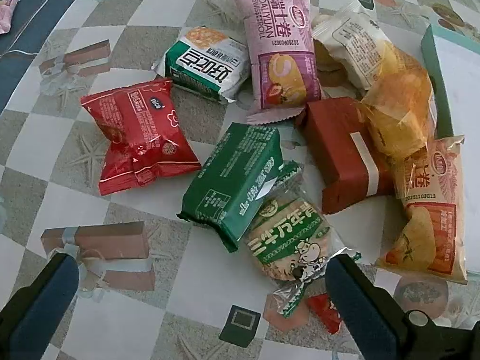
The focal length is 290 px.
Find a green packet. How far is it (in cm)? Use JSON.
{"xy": [223, 198], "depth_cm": 16.2}
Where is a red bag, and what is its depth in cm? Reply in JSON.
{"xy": [136, 117], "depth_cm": 19.1}
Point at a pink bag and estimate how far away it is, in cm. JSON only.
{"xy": [1, 11], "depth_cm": 32.5}
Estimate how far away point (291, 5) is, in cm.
18.3
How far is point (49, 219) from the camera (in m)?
0.216
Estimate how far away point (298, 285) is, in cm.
16.8
